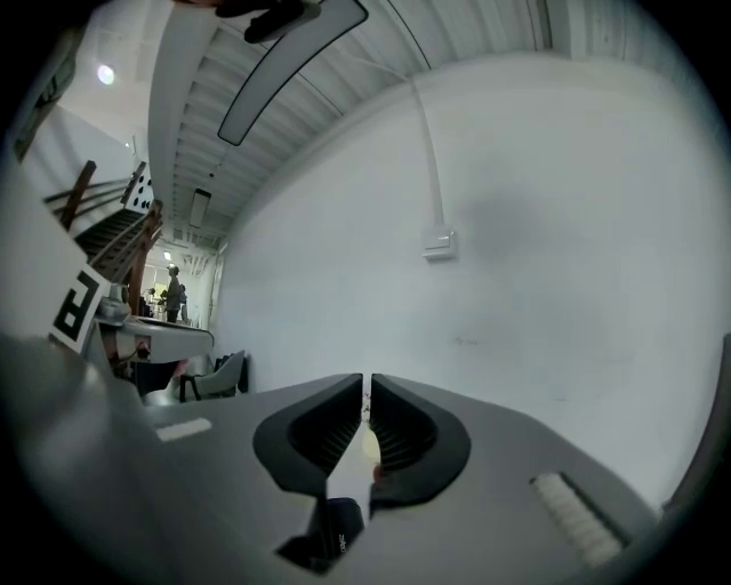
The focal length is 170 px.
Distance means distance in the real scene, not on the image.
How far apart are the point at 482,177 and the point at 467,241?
0.746 ft

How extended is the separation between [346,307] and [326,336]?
0.165 meters

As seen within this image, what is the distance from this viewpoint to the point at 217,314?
75.67 inches

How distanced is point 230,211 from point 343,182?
2.759 meters

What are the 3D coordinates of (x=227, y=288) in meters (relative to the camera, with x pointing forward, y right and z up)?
(1.731, -1.709, 0.003)

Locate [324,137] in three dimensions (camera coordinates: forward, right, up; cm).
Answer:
(103.3, -33.9, 114.1)

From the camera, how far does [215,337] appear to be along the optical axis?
1.935 m

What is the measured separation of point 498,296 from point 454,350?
0.608ft

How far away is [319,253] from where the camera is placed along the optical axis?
0.809m

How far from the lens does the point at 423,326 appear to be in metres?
0.488

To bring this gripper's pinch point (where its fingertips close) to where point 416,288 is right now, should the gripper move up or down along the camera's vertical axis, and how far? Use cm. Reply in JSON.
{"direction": "up", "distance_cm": 5.4}

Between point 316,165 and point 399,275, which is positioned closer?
point 399,275

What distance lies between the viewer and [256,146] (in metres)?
1.179

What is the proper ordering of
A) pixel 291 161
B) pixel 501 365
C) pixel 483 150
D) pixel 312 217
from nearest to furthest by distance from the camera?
1. pixel 501 365
2. pixel 483 150
3. pixel 312 217
4. pixel 291 161

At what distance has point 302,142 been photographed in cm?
121.9

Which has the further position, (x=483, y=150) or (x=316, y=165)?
(x=316, y=165)

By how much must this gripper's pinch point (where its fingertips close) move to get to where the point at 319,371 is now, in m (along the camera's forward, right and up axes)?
(0.586, -0.214, -0.310)

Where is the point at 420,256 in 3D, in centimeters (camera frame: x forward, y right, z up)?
(52.2, 16.0, 10.1)

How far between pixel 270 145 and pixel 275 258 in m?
1.183

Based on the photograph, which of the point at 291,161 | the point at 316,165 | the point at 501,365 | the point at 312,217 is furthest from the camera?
the point at 291,161

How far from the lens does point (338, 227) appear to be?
0.756 meters

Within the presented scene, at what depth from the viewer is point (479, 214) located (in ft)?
1.417

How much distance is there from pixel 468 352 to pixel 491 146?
66.6 centimetres

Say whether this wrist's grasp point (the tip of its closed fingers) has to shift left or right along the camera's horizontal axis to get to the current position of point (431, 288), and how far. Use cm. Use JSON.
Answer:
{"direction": "right", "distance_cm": 18.7}

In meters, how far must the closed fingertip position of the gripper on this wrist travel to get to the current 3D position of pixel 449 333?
0.412

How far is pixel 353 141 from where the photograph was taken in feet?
2.683

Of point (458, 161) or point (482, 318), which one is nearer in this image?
point (482, 318)
